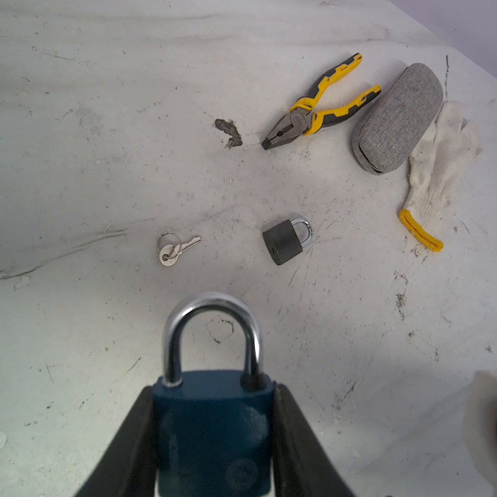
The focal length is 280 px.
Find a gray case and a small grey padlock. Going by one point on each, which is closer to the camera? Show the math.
Gray case: pixel (387, 137), depth ≈ 29.1 cm
Small grey padlock: pixel (285, 245), depth ≈ 25.5 cm
Comparison: 25.5 < 29.1
Closer: small grey padlock
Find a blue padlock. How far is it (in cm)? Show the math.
Location: (213, 408)
Edges: (153, 394), (272, 394)
Apparent size = 272 - 153 = 119 px
Actual size ≈ 3.5 cm
Depth = focal length × actual size / apparent size = 280 × 3.5 / 119 = 8.2 cm
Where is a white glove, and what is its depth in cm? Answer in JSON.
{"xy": [447, 147], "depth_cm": 35.8}
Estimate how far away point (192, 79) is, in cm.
26.1
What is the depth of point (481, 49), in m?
0.44
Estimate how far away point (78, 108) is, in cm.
22.2
